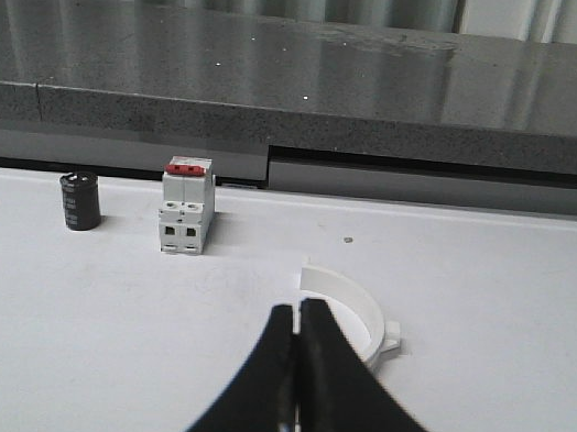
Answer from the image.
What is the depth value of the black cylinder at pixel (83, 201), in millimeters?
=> Around 471 mm.
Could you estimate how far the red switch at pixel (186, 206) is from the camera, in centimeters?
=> Roughly 45.7 cm.
